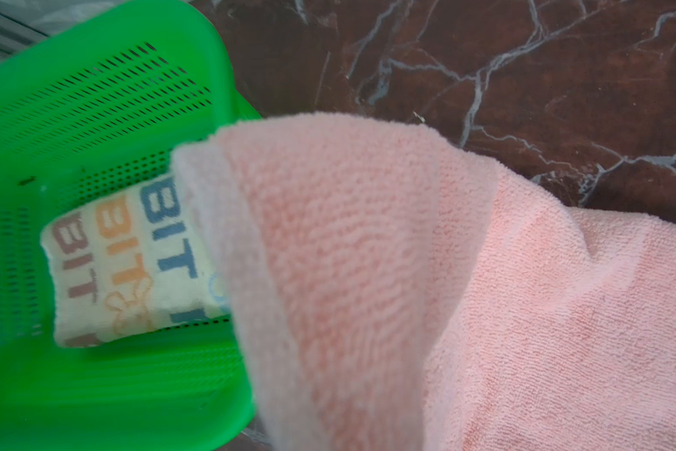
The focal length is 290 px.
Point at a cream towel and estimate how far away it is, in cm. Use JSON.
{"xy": [109, 275], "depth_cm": 28.4}
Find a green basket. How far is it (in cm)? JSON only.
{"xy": [74, 95], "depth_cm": 23.3}
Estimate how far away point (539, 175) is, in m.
0.21
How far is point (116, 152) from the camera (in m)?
0.30
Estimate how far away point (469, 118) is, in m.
0.23
